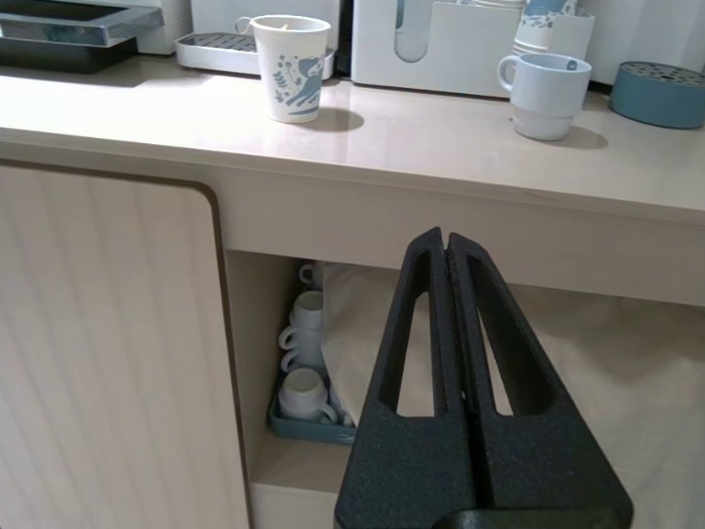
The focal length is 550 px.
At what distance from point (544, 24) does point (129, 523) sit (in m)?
0.898

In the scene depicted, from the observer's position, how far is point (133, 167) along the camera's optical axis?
20.27 inches

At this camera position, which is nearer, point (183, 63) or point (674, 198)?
point (674, 198)

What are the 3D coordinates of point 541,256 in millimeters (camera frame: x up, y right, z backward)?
(8, 176, -504)

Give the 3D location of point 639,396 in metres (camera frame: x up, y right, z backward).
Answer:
(-0.177, 0.384, -0.706)

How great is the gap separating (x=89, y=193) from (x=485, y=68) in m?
0.453

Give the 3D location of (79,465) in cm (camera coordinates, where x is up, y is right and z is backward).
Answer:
(-27.4, -37.1, -77.7)

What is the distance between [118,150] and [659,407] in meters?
0.709

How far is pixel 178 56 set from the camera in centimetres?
68.8

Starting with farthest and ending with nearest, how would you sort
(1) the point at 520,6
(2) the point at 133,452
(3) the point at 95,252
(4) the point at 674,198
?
(2) the point at 133,452 → (1) the point at 520,6 → (3) the point at 95,252 → (4) the point at 674,198

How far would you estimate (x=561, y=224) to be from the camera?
48.1cm

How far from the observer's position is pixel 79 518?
2.824 ft

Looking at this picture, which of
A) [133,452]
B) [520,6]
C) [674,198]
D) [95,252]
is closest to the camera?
[674,198]

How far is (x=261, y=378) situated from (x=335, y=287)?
168 millimetres

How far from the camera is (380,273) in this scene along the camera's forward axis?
80.9cm

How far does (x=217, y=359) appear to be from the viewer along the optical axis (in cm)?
62.1

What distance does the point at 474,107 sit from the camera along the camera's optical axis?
0.644m

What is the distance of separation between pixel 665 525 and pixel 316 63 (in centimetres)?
73.7

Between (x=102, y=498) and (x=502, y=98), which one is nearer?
(x=502, y=98)

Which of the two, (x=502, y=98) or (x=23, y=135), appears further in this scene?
(x=502, y=98)

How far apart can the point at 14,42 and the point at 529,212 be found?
57.1cm

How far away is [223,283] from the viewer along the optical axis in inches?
22.30

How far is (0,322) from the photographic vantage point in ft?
2.101
